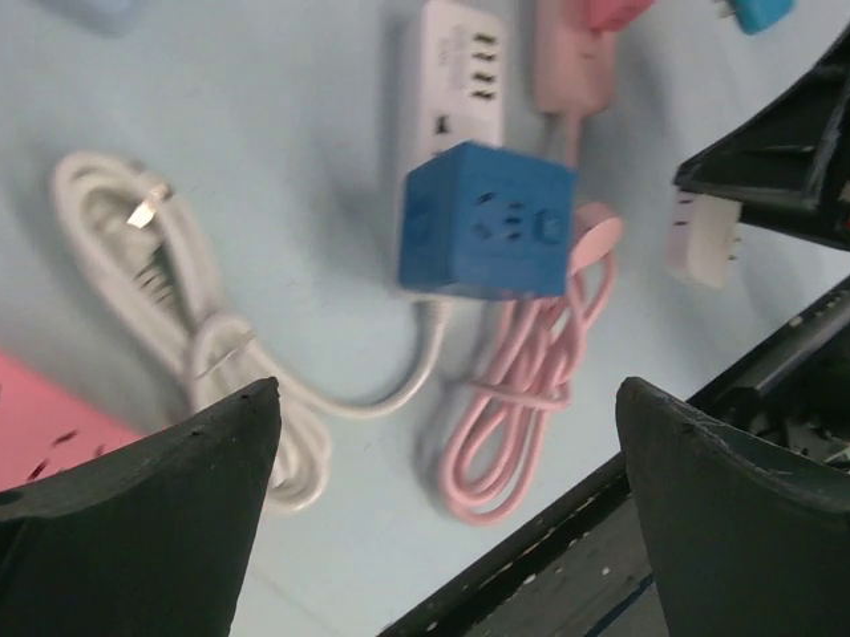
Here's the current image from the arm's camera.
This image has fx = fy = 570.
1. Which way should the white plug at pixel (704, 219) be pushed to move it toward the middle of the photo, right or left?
Left
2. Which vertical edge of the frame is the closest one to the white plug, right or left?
Right
